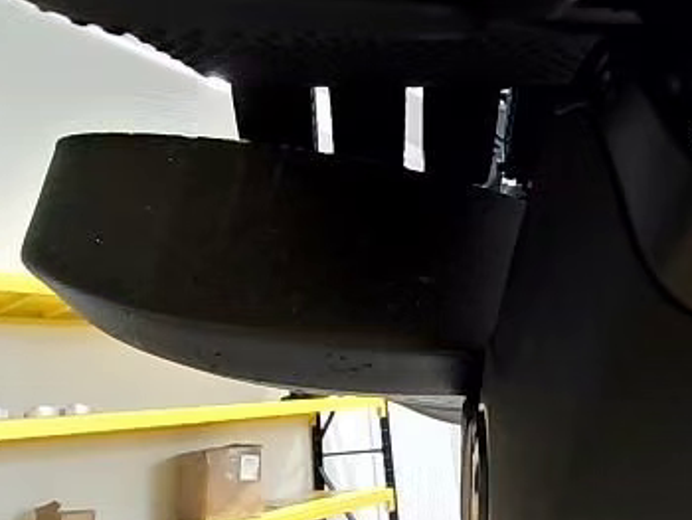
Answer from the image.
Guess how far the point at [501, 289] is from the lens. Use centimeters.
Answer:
10.4 cm
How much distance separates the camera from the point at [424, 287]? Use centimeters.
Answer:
11.0 cm
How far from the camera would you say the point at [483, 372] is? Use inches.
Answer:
4.1 in
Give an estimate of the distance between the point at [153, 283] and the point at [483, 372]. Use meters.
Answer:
0.062 m
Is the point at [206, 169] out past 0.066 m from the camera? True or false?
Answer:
true
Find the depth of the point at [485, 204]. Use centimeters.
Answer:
11.0 cm
